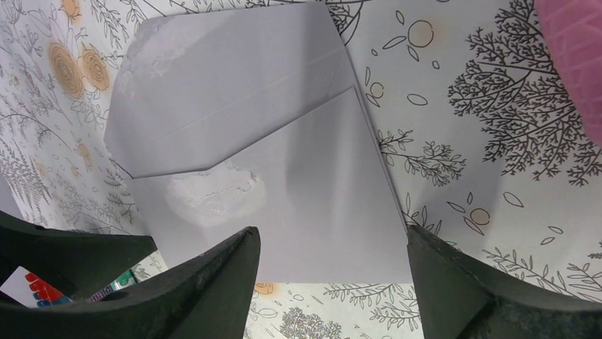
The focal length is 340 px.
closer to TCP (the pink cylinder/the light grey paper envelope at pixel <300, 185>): light grey paper envelope
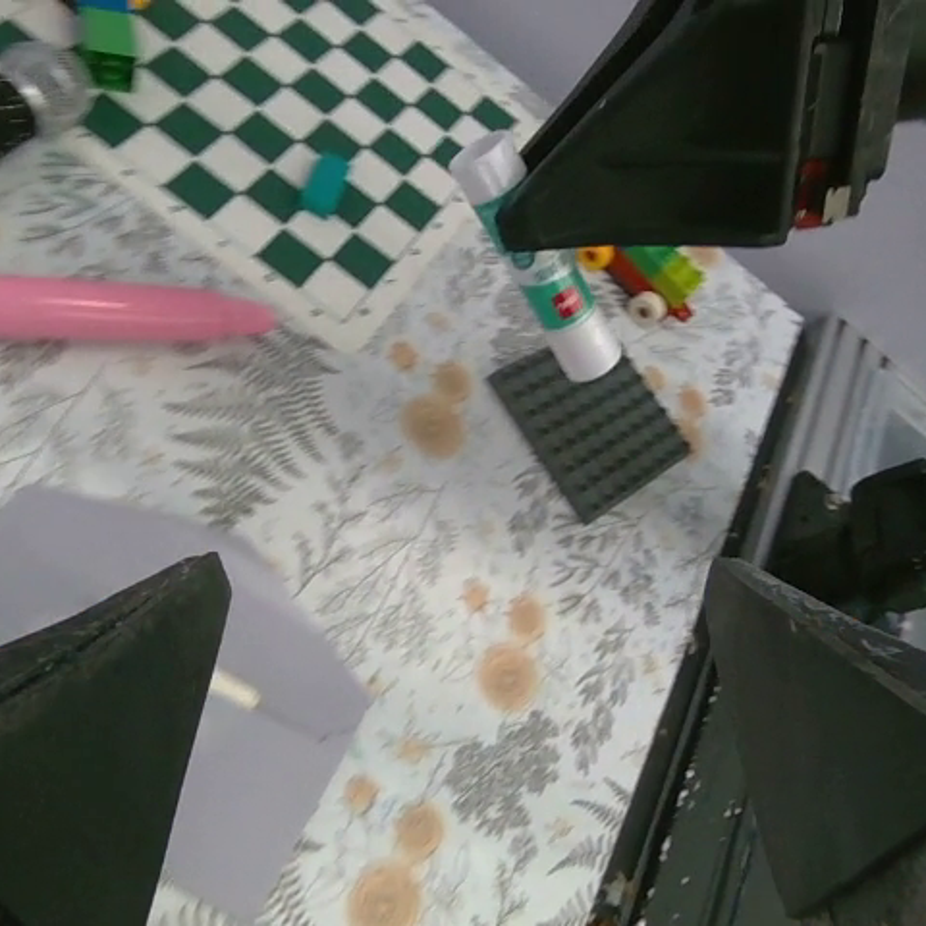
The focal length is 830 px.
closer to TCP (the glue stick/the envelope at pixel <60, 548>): glue stick
